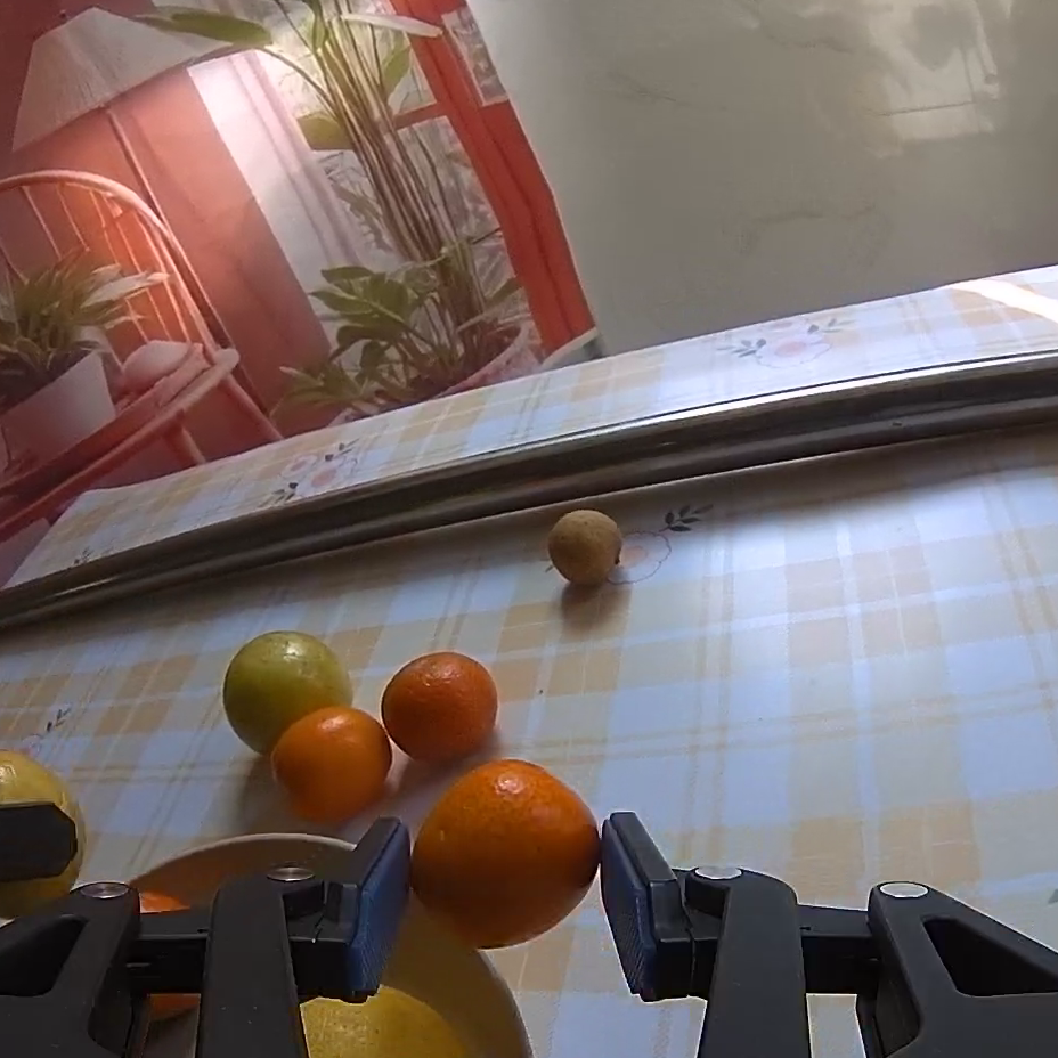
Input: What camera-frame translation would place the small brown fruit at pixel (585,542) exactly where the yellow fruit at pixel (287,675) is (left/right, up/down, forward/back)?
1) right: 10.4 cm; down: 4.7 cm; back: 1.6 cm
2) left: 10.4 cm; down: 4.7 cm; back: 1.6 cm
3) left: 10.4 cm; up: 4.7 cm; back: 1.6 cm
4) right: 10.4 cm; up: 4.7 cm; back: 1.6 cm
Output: 2
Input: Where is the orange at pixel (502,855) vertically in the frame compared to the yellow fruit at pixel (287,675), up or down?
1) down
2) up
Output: 1
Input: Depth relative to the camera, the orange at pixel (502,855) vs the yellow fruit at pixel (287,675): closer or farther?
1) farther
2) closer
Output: 2
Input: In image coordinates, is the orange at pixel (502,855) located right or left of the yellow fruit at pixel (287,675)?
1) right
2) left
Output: 1
